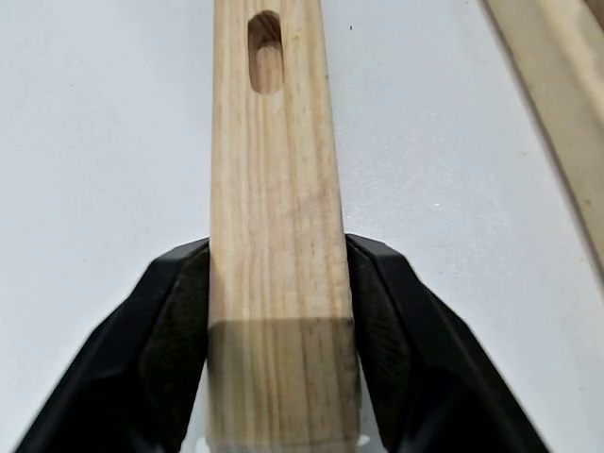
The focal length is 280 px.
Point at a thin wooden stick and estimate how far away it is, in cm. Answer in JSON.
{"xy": [281, 356], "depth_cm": 7.4}
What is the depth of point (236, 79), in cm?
9.9
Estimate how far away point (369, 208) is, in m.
0.11
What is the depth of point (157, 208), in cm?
11.2
